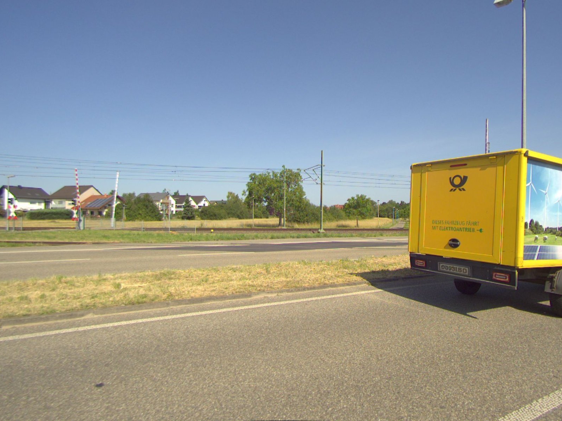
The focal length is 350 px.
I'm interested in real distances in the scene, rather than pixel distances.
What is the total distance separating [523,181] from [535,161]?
0.40 metres

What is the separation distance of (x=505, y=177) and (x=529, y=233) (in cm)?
95

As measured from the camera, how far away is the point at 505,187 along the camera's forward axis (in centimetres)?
432

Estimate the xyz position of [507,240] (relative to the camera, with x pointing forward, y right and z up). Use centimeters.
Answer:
(432, 285, -37)

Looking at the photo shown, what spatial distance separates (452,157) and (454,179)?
0.26m

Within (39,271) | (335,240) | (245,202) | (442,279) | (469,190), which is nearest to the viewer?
(469,190)

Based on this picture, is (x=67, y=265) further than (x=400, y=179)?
Yes

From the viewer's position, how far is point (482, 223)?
406cm

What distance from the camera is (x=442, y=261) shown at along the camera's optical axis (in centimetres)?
410

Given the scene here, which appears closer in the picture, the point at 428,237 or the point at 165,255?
the point at 428,237

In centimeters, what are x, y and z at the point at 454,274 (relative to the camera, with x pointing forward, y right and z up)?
(398, 201, -72)

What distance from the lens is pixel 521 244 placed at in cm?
448

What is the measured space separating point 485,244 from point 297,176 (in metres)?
48.5

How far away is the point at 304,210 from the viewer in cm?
6351

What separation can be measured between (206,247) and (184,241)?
367 centimetres

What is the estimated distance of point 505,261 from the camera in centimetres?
438

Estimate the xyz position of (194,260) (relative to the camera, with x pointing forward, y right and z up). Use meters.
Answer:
(11.15, -2.77, -1.54)

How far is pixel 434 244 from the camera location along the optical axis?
4189mm

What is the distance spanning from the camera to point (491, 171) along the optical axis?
4159 millimetres

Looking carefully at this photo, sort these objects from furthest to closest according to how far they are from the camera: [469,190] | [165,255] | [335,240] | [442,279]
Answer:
[335,240] > [165,255] > [442,279] > [469,190]

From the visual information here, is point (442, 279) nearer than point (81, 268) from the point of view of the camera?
Yes

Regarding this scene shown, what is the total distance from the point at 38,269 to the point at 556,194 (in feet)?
37.1

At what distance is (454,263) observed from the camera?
396 centimetres
